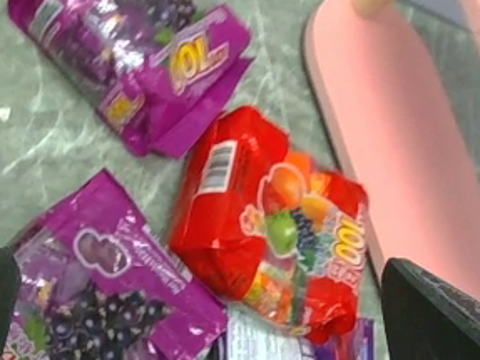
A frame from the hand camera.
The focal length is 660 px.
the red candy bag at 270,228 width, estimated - 6.2 inches.
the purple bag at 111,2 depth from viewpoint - 17.9 inches.
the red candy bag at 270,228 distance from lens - 18.9 inches.
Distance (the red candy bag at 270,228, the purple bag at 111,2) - 7.7 inches.
